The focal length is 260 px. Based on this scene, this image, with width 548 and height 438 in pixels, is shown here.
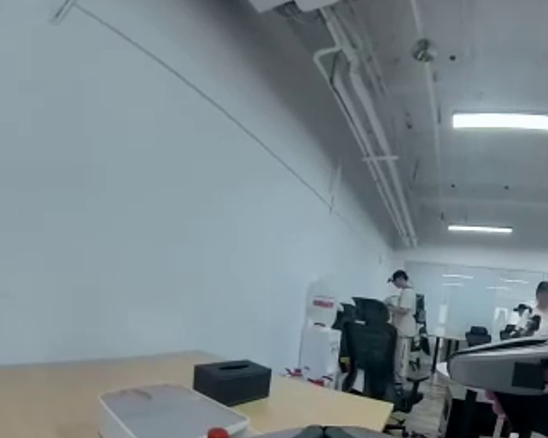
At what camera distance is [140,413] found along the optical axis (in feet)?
1.18

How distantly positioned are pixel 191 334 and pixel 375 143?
2498mm

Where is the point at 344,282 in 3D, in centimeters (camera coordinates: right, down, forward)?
(85.5, 75.6, 302.5)

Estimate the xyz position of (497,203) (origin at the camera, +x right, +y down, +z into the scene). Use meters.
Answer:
(3.997, -0.557, 3.837)

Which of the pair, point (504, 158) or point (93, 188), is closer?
point (93, 188)

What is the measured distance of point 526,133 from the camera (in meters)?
2.53

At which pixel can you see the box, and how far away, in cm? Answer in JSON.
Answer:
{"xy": [167, 419], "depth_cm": 35.0}

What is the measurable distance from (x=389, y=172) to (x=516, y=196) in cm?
291.5

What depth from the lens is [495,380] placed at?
0.362 feet

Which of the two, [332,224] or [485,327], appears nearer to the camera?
[332,224]

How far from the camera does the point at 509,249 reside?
3756mm

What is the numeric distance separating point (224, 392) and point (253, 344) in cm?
113.7

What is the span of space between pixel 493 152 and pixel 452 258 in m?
2.20

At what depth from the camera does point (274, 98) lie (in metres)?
2.05

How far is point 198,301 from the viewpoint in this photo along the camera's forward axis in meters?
1.34

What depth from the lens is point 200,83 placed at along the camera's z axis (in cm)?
148.6

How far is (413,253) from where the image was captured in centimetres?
481.3

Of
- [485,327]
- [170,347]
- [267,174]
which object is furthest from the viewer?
[485,327]
